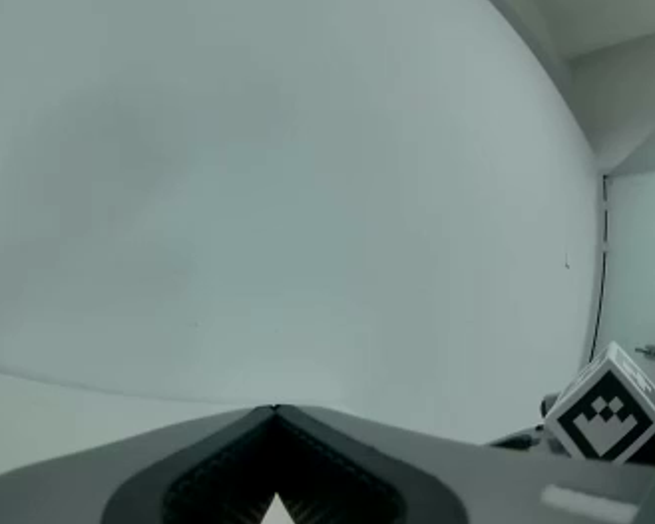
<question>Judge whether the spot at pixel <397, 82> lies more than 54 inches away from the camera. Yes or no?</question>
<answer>no</answer>
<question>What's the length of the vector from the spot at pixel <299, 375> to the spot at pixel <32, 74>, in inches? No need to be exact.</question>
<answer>Approximately 31 inches.</answer>
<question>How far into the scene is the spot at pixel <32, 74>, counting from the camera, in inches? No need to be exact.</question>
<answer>13 inches, roughly.</answer>
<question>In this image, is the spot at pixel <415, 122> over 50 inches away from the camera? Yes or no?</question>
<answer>no</answer>
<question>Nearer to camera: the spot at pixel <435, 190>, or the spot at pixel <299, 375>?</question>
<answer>Should be the spot at pixel <299, 375>.</answer>
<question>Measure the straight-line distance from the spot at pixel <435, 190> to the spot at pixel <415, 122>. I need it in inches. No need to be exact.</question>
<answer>I'd say 8 inches.</answer>
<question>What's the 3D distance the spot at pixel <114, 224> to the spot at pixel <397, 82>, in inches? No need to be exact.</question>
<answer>Somewhere around 31 inches.</answer>
